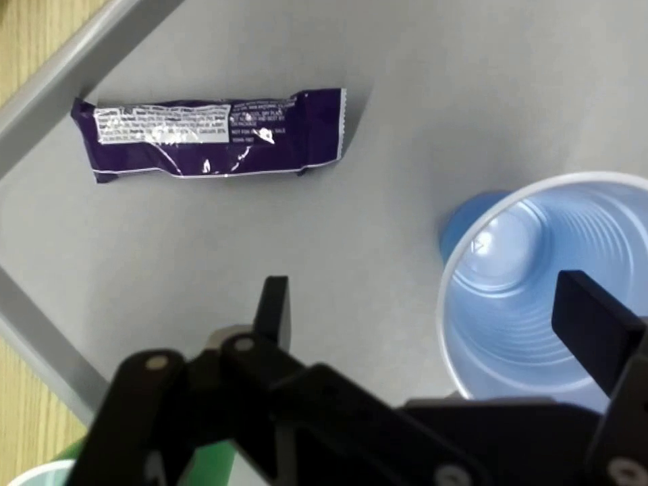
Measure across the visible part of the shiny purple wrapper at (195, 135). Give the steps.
Physical size ≈ 13.7 cm
Edge pixels: (83, 139), (343, 132)
Size in pixels = √((343 − 83)² + (139 − 132)²) = 260 px
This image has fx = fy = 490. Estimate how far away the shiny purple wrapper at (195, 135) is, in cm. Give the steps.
Distance from the camera = focal length × physical size ÷ size in pixels = 490 × 13.7 ÷ 260 = 25.8 cm
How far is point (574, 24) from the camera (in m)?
0.252
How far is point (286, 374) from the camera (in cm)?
10.0
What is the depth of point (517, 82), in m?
0.259
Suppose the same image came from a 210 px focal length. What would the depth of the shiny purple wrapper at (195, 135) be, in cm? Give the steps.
Distance from the camera = focal length × physical size ÷ size in pixels = 210 × 13.7 ÷ 260 = 11.1 cm
